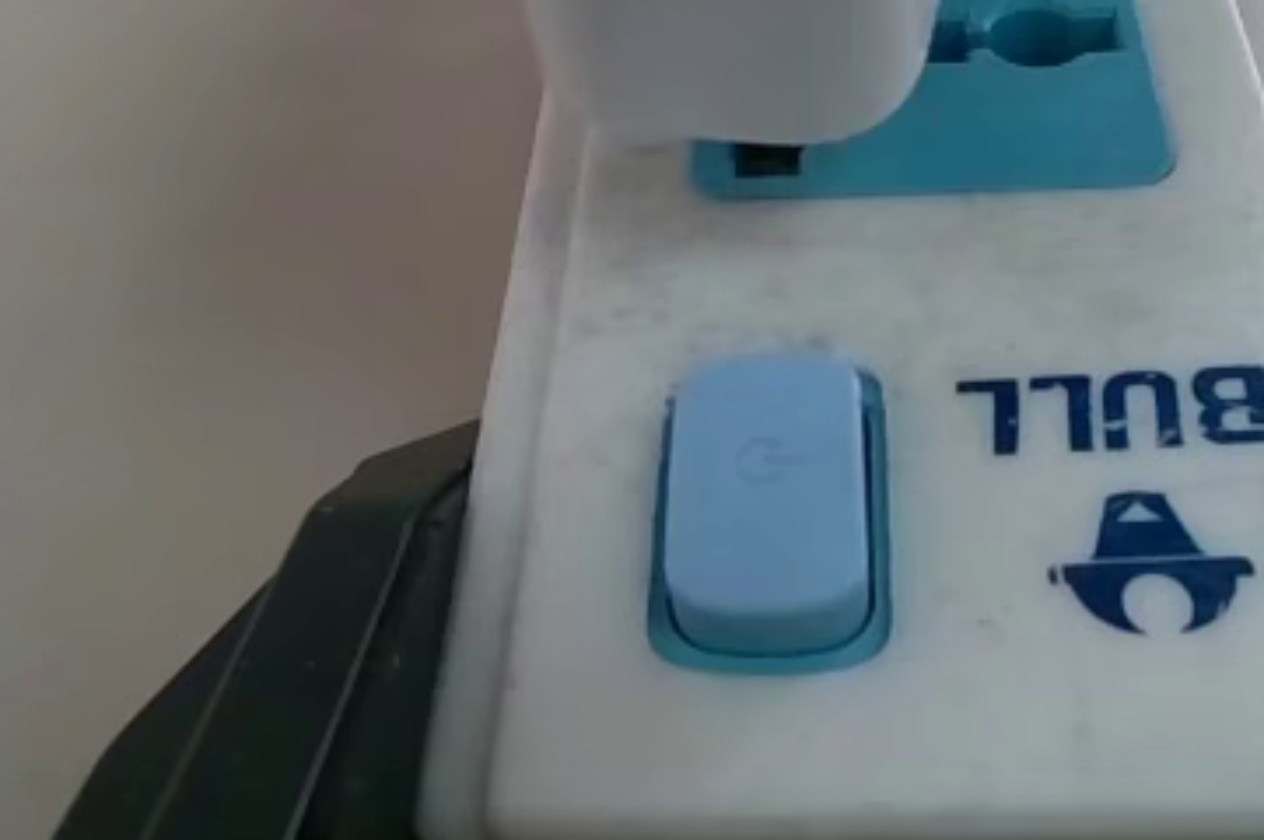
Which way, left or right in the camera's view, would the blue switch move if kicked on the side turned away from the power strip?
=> right
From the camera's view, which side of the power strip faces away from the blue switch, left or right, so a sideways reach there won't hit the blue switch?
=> right
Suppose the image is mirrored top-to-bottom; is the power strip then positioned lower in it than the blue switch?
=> no
